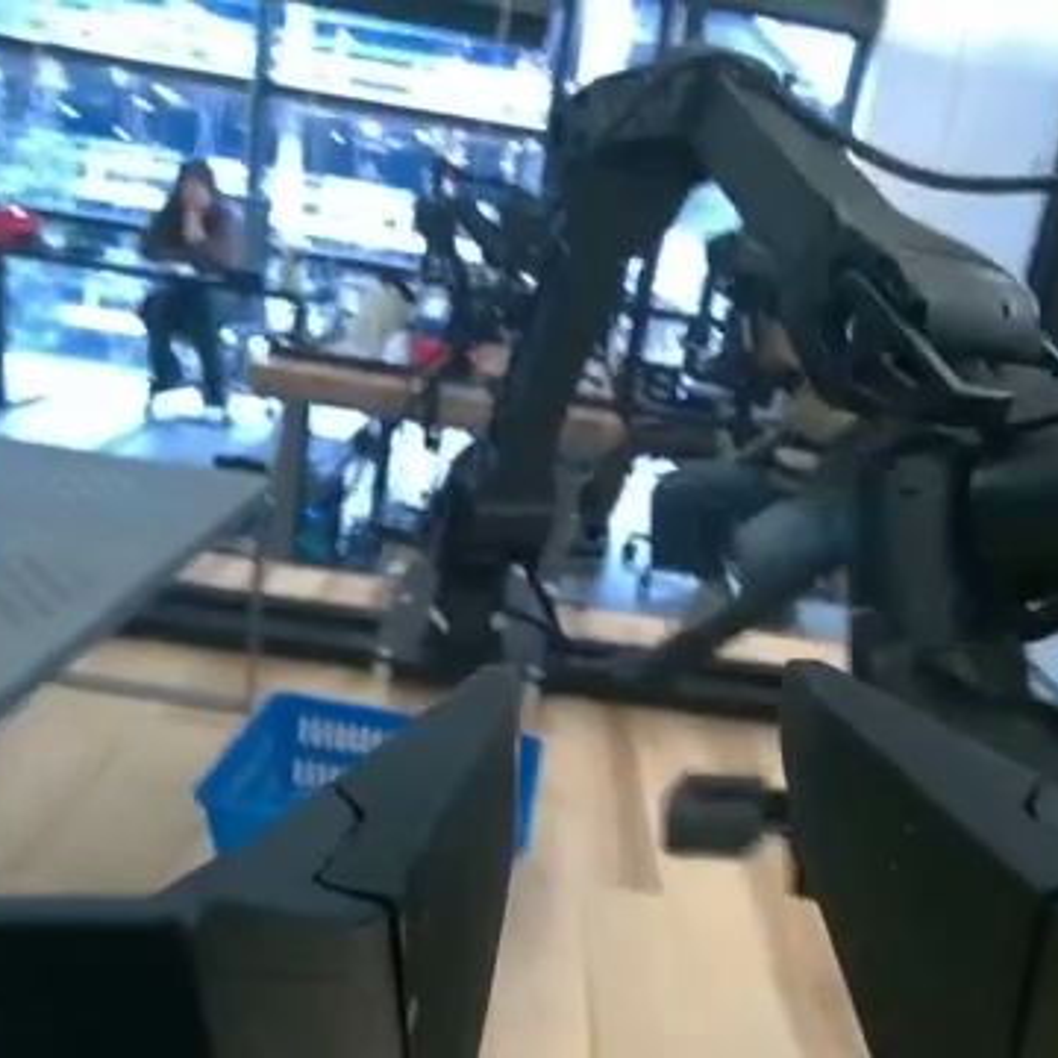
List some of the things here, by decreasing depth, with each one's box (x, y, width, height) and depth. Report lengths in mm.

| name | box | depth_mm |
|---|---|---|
| wooden workbench | [250, 356, 376, 102] | 1929 |
| blue plastic basket | [194, 694, 350, 161] | 528 |

